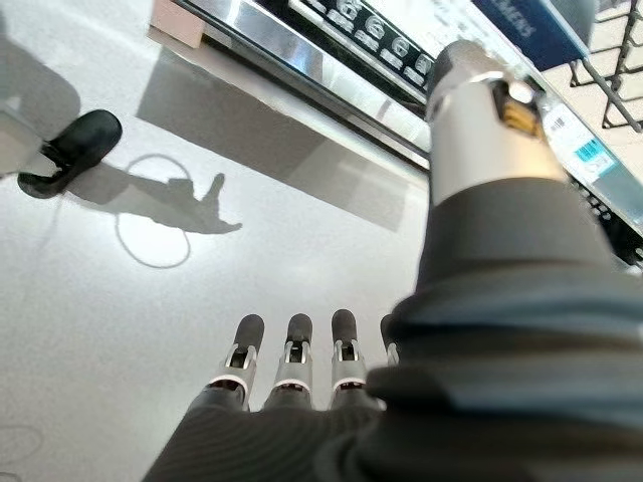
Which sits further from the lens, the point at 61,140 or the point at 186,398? The point at 186,398.
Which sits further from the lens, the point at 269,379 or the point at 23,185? The point at 269,379.
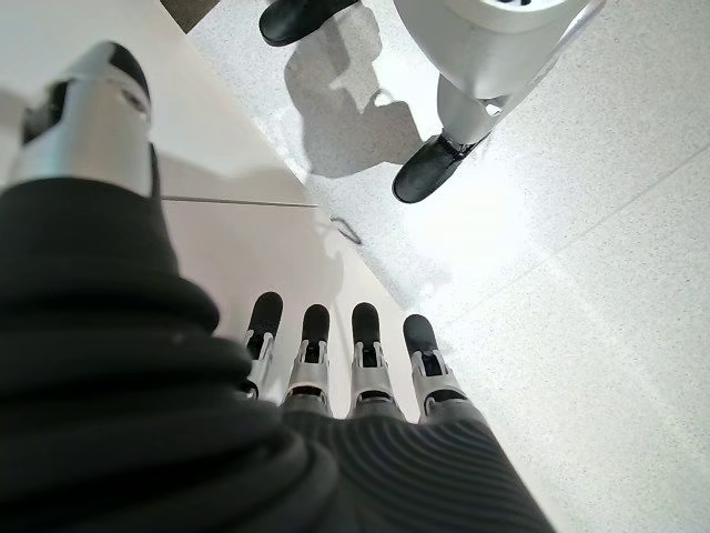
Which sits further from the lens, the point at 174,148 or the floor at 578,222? The floor at 578,222.
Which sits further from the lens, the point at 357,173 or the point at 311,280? The point at 357,173.
